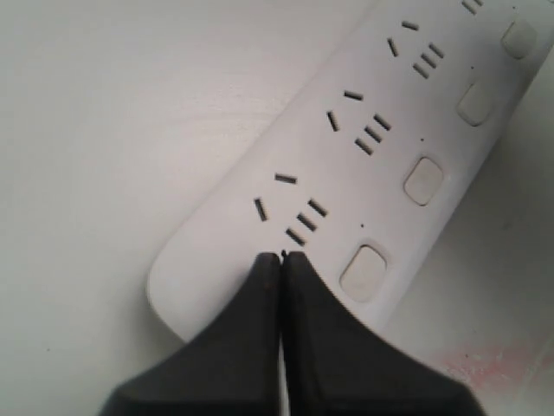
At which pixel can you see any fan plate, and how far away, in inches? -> Not in view
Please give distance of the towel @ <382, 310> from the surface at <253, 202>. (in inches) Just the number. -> Not in this picture
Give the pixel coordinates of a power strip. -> <215, 269>
